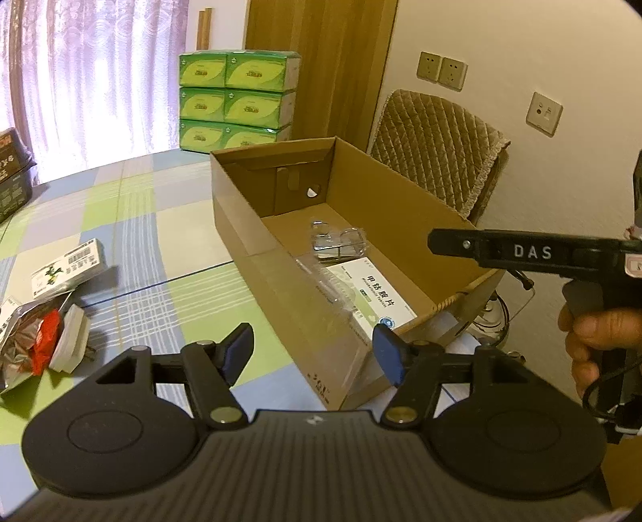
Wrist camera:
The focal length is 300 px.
The camera sees the surface at [282, 494] at a depth of 3.8 cm.
Looking through the camera, the surface at [210, 51] is about 51.9 cm away.
The camera's distance to the surface at [468, 375] comes out to 8.0 cm.
As far as I can tell, the surface at [527, 334] is 67.1 cm from the camera.
The distance between the lens and the surface at [317, 32] is 66.1 cm.
From the lens, the surface at [198, 100] is about 57.6 cm away.
The surface at [429, 382] appears at a camera distance of 7.3 cm.
The surface at [282, 494] and the surface at [468, 375] are 6.8 cm apart.
